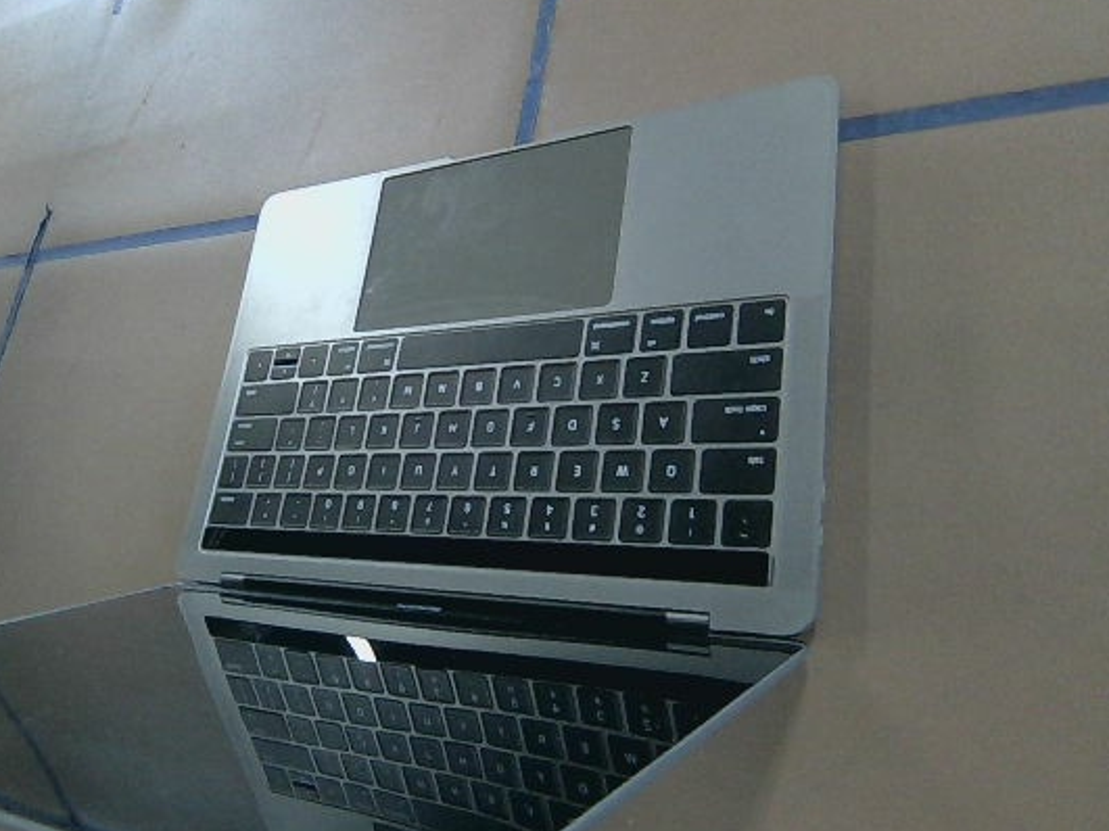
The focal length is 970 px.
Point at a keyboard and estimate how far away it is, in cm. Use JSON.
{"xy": [518, 443], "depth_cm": 38.8}
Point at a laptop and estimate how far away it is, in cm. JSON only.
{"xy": [504, 539], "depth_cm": 37.7}
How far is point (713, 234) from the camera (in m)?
0.372
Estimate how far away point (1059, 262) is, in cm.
30.8
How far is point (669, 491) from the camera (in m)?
0.345
